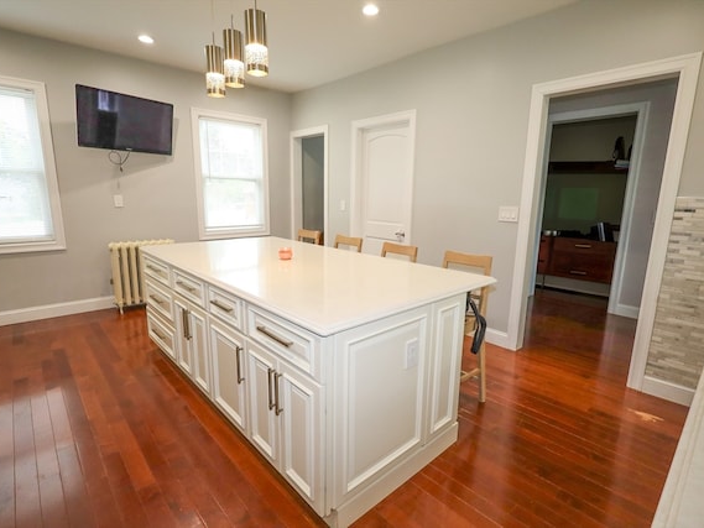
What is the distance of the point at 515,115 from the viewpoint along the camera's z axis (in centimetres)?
291

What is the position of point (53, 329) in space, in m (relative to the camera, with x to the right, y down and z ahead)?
(-2.79, 0.62, 3.45)

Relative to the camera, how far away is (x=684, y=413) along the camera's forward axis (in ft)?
7.14

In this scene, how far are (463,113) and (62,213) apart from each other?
4003 mm

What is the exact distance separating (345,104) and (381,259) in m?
2.71

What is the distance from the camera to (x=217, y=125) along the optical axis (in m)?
4.56

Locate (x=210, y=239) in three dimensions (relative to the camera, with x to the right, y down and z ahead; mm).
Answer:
(-1796, -315, 4654)

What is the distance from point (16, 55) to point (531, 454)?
5.07 m

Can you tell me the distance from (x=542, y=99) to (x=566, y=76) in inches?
8.0

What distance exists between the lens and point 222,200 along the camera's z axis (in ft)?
15.6

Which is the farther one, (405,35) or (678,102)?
(405,35)

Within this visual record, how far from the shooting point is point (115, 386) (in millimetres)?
2469

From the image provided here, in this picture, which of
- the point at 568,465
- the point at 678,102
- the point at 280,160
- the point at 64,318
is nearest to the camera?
the point at 568,465

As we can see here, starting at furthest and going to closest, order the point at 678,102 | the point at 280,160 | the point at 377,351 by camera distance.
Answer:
the point at 280,160, the point at 678,102, the point at 377,351

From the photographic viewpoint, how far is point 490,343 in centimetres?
327

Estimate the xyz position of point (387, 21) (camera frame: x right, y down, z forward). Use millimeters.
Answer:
(290, -1947, 2906)

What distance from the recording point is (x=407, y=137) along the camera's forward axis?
3757mm

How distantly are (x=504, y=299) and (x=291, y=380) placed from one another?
7.63 feet

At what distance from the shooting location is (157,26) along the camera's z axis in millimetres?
3093

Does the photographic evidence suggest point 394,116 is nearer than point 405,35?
No

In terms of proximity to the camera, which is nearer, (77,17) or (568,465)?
(568,465)

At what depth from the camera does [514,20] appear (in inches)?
110

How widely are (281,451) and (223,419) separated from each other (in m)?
0.71
